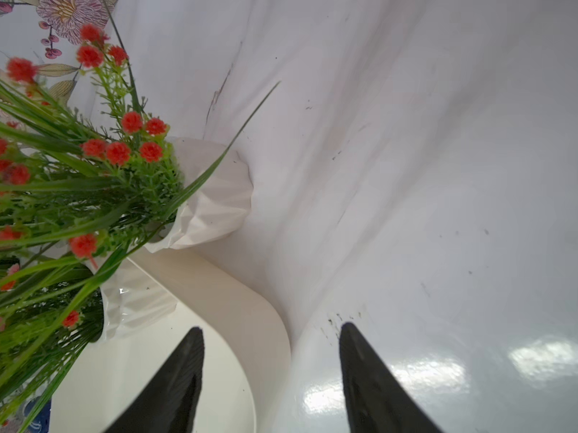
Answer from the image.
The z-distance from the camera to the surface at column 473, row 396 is 0.17 m.
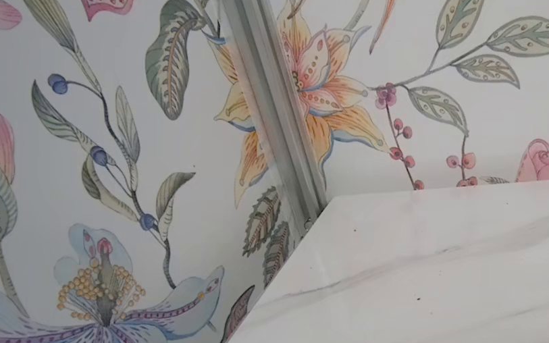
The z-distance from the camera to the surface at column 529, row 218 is 0.37 m.
